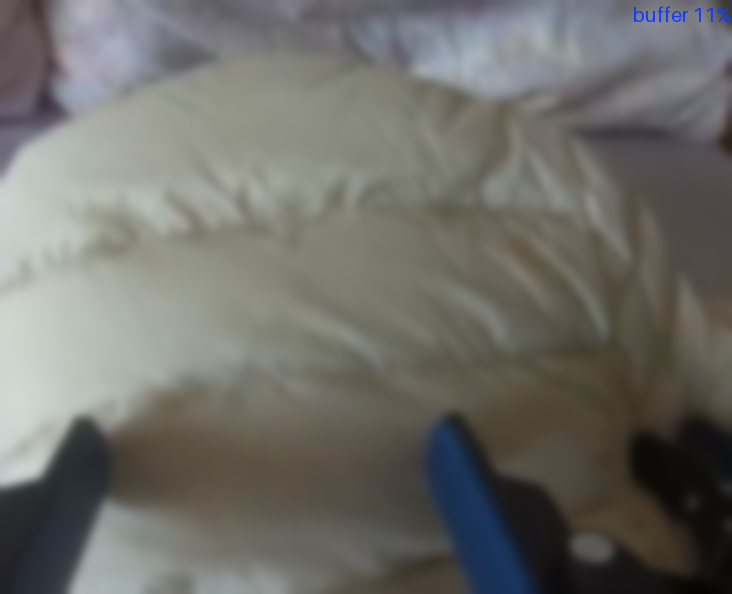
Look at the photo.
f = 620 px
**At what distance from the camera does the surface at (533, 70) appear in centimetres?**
40.0

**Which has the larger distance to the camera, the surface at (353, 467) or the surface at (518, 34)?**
surface at (518, 34)

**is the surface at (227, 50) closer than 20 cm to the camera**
no

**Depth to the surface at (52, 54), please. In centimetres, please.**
29.2

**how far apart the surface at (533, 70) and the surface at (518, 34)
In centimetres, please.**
2.7

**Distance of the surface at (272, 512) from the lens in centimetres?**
12.4

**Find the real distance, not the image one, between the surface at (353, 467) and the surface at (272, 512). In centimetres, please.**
2.0

